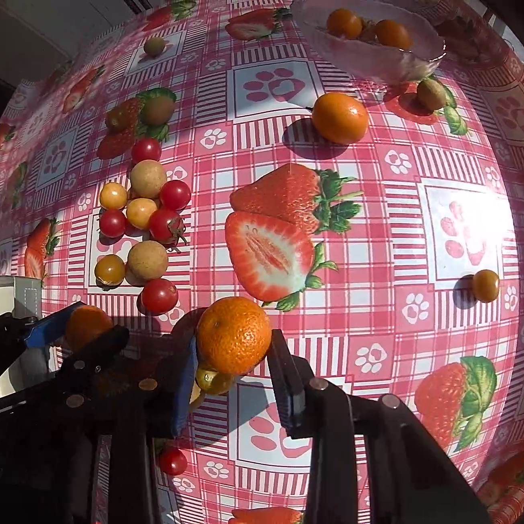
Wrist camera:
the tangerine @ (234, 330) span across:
3.4 centimetres
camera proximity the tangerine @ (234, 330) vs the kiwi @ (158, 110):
The tangerine
